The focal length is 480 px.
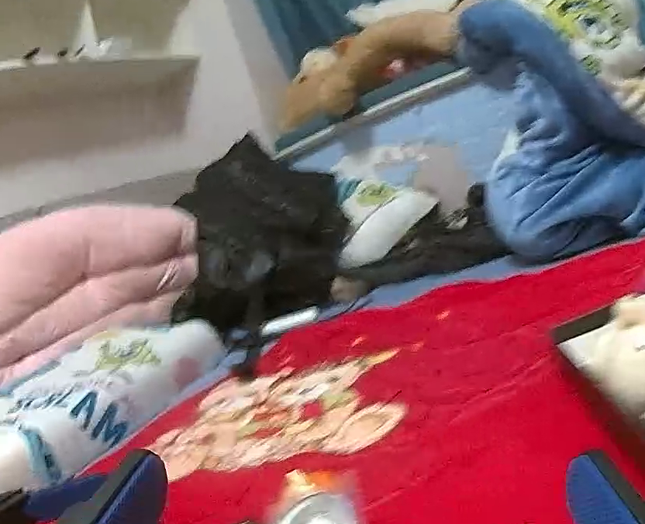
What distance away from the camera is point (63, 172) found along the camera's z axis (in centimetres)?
147.5

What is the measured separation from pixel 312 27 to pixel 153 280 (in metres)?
1.420

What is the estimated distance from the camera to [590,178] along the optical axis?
0.740 meters

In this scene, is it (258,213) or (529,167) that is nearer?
(529,167)

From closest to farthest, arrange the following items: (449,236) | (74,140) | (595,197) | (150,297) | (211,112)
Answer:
(595,197) → (449,236) → (150,297) → (74,140) → (211,112)

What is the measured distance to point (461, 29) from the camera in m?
0.871

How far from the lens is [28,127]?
138.5 centimetres

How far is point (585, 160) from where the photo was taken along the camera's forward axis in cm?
75.2

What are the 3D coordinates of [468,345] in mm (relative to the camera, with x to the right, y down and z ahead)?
(167, 94, 522)

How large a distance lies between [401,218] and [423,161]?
0.704 ft

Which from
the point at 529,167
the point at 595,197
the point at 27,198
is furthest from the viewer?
the point at 27,198

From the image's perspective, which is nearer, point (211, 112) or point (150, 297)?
point (150, 297)

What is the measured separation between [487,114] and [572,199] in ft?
1.936

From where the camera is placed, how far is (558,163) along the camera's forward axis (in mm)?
775

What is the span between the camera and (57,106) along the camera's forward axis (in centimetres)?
148.6

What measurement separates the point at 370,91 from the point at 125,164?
36.99 inches

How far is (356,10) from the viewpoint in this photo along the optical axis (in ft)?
6.141

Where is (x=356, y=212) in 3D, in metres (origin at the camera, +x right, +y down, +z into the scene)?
(0.094, -0.142, 1.353)

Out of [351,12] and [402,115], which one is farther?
[351,12]

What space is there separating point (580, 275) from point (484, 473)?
1.303 ft

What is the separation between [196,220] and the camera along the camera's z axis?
1295 mm

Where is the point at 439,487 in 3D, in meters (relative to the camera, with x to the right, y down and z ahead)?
(0.074, 0.146, 0.278)

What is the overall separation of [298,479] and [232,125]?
5.506 feet
